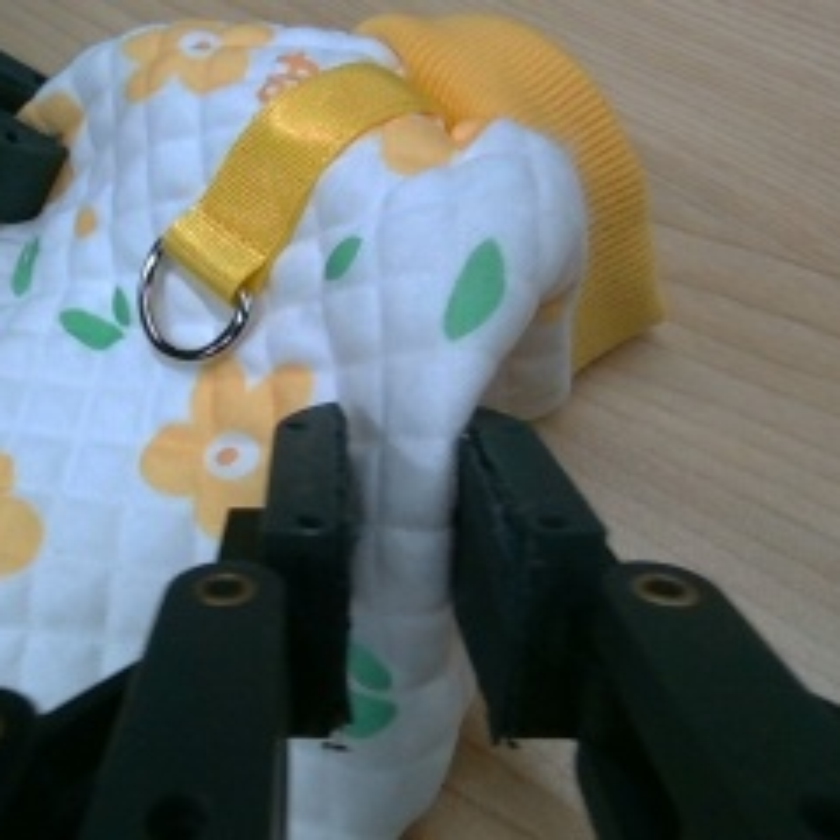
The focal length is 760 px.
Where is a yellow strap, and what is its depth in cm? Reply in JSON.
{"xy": [225, 236], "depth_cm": 12.4}
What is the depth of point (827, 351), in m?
0.145
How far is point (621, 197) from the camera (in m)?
0.130
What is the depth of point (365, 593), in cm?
9.2
